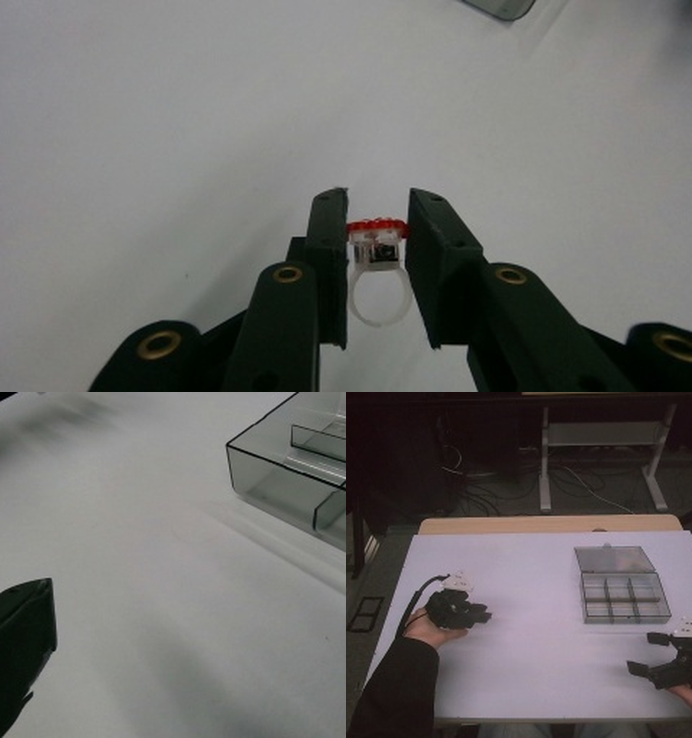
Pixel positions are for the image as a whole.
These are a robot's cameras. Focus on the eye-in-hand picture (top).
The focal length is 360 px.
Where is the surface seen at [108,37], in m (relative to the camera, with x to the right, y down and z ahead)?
(-0.148, -0.100, 0.219)

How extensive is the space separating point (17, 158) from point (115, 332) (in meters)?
0.109

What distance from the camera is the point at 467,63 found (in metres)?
0.237

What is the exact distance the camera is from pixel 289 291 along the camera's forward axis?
66 mm

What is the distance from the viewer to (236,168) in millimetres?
188

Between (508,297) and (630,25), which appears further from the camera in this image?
(630,25)

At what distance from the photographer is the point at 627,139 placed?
22.2cm

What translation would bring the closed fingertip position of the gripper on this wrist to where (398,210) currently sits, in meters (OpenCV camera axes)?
(0.018, 0.000, 0.074)

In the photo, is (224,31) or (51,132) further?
(224,31)

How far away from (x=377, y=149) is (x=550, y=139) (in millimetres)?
109

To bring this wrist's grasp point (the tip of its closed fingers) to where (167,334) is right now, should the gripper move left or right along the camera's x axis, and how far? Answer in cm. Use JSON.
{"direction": "left", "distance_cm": 4.1}

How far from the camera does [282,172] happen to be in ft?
0.625

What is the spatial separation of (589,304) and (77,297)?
0.241m

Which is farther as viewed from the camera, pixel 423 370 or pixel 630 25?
pixel 630 25

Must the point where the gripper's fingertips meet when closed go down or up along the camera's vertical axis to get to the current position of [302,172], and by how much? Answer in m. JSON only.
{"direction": "up", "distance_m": 0.020}

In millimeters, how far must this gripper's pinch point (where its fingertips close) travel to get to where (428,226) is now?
30

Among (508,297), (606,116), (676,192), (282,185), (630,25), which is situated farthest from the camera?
(630,25)

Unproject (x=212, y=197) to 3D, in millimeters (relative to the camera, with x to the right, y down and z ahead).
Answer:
(-68, 0, 181)

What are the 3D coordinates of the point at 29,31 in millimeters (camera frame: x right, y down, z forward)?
(-194, -100, 216)

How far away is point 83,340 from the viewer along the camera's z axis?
0.149 meters

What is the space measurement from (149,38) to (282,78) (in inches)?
3.54

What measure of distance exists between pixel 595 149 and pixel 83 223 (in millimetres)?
286

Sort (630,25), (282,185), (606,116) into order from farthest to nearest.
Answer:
(630,25) > (606,116) > (282,185)

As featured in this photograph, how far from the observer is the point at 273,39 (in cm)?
23.0

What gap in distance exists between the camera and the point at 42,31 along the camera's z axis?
0.710 ft

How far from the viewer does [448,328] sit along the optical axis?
0.080 m

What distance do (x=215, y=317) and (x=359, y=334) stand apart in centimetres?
6.5
